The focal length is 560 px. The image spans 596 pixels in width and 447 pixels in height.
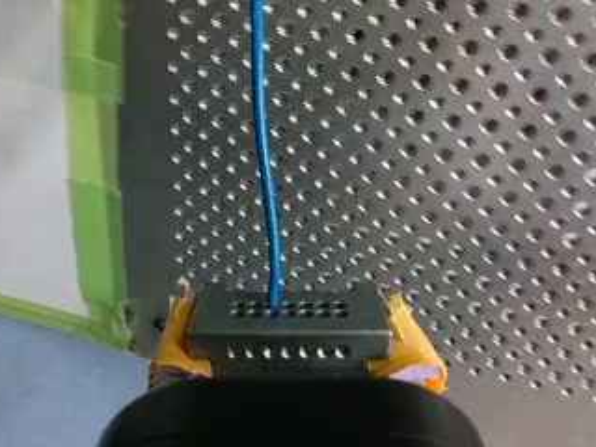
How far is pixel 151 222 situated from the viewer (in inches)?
16.08

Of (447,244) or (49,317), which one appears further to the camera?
(49,317)

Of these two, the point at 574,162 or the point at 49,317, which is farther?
the point at 49,317

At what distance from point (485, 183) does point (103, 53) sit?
0.819 feet

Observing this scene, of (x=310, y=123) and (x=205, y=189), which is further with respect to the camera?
(x=205, y=189)

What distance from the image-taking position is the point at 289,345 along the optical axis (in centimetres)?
11.3

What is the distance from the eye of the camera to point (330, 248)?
380mm

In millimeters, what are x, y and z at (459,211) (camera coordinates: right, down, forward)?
(97, -7, 343)

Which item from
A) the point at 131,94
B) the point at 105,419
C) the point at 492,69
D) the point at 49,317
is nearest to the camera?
the point at 492,69

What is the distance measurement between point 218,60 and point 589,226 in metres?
0.237

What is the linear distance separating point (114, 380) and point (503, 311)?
348mm

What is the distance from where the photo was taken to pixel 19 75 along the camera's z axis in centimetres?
38.7

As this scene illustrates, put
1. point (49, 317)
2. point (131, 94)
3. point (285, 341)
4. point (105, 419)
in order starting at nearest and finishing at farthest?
point (285, 341)
point (131, 94)
point (49, 317)
point (105, 419)

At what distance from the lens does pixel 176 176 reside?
1.264 feet

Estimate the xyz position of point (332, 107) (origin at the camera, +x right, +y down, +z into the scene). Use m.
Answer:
(0.020, -0.069, 0.335)

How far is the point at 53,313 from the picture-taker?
0.492 metres

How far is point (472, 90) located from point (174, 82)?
7.04 inches

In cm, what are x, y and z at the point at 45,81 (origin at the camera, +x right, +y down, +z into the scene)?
(-17.2, -9.7, 38.2)

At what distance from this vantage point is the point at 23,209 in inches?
17.38

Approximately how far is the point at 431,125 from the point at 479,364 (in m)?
0.172

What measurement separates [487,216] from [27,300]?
0.394 m

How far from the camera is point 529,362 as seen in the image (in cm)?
37.6

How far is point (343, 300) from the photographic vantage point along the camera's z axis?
124 mm
